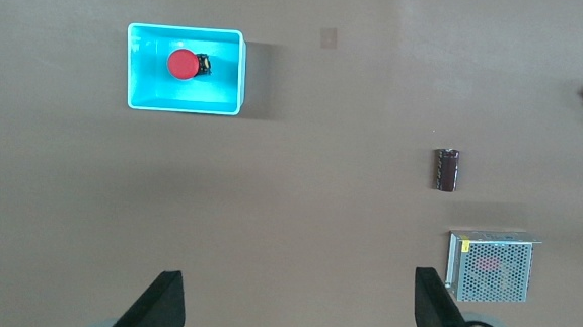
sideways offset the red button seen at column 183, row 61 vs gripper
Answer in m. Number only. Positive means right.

-0.171

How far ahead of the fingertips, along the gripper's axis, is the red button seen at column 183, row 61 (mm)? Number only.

340

